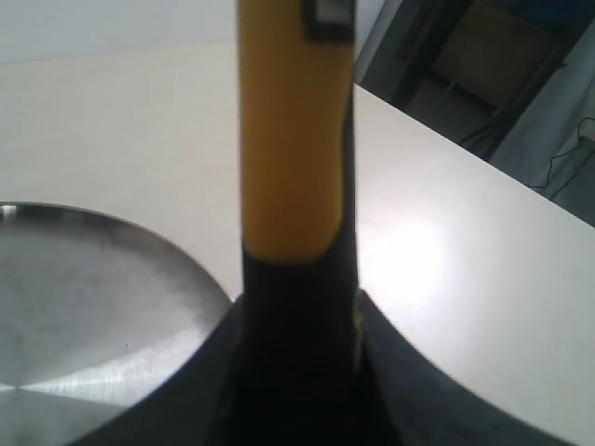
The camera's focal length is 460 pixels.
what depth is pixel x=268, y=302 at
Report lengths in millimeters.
I'd estimate 72 mm.

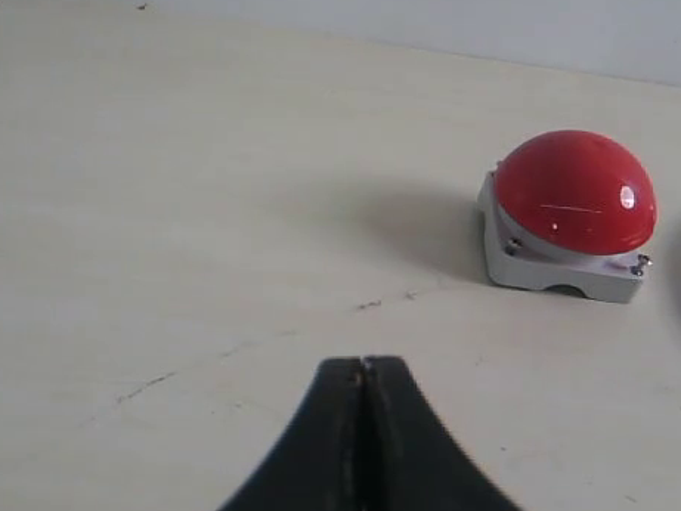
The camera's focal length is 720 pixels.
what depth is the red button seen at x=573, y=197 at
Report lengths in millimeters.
I'd estimate 368 mm.

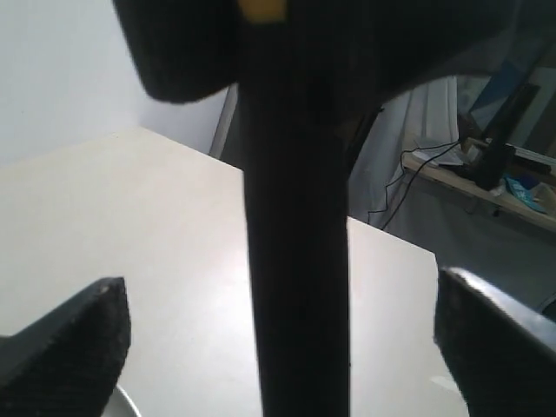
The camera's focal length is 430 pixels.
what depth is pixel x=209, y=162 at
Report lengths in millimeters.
I'd estimate 895 mm.

